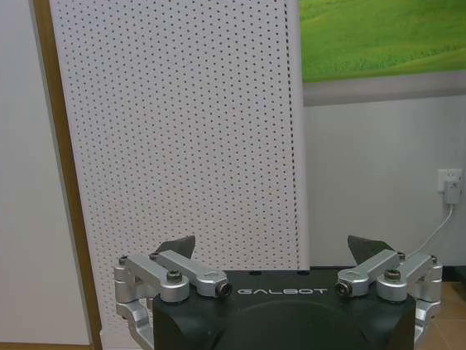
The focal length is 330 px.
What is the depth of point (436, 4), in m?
1.060
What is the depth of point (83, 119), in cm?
74.4
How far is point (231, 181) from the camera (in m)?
0.728
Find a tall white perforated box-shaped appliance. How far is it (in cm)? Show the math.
Location: (180, 129)
Edges: (73, 149), (301, 109)
Apparent span = √((301 - 73)² + (149 - 109)²) = 231 px
True span ≈ 53.7 cm
Depth = focal length · true span / apparent span = 330 · 53.7 / 231 = 76.7 cm
